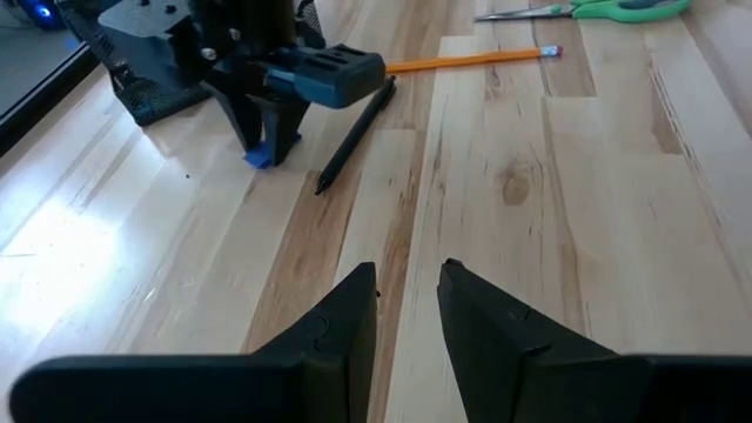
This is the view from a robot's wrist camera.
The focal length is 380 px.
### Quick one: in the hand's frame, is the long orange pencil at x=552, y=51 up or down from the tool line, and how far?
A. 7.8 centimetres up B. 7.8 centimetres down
A

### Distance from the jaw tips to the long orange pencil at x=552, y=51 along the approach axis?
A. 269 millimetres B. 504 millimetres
A

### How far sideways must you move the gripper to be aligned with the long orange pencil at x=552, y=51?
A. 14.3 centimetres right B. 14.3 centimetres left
A

